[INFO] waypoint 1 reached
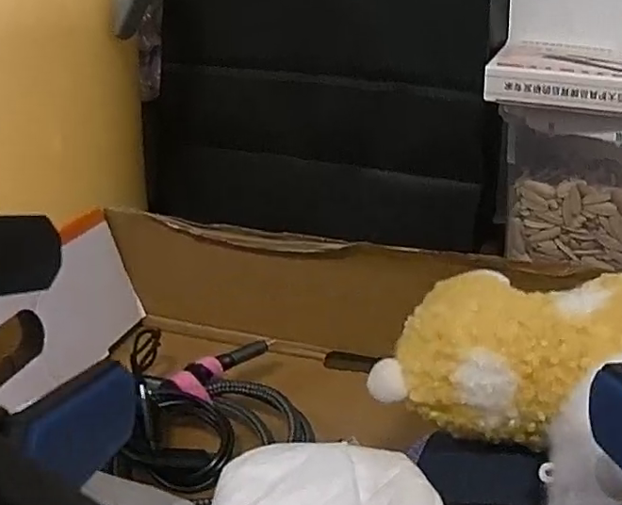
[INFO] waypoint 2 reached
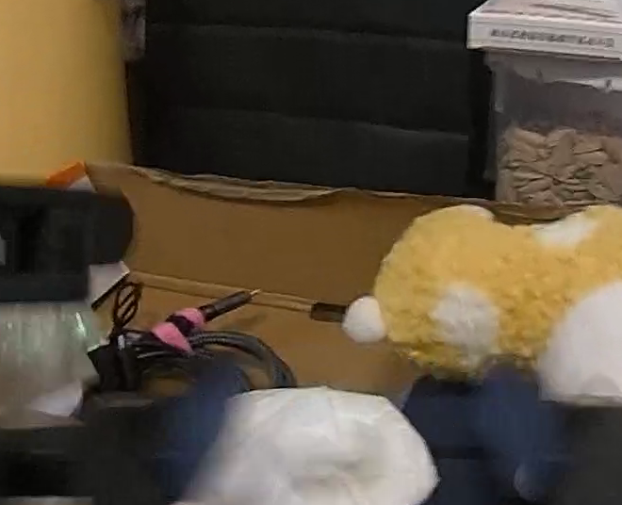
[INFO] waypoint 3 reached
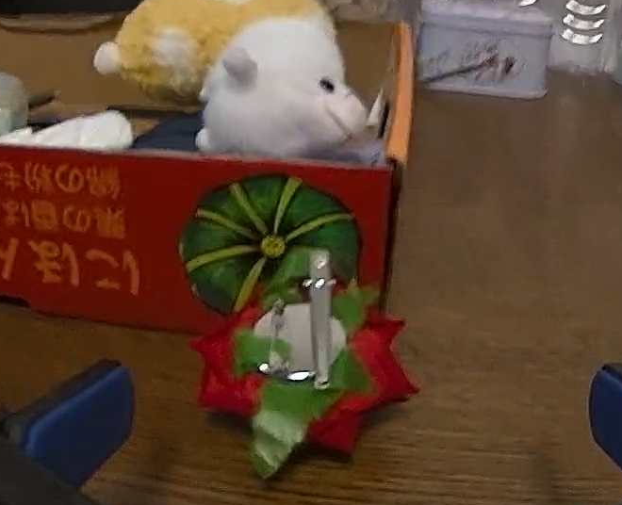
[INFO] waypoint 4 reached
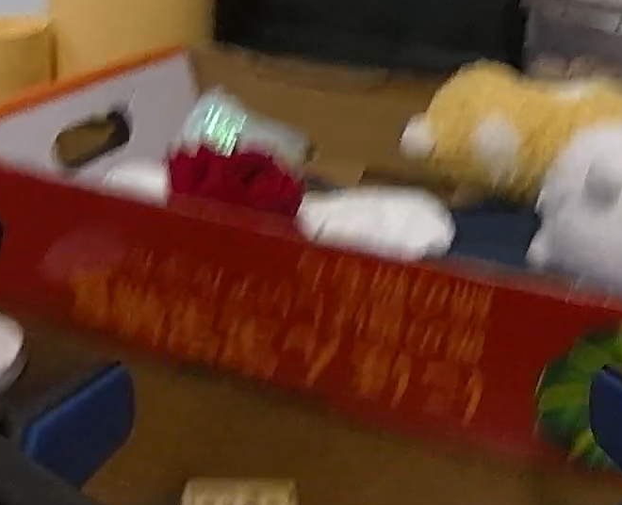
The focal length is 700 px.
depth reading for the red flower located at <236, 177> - 246 mm.
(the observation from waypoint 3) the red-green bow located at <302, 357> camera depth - 190 mm.
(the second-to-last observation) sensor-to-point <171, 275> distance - 233 mm.
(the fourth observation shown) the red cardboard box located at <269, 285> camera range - 219 mm.
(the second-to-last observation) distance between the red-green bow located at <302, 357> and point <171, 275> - 65 mm.
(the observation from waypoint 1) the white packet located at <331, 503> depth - 211 mm.
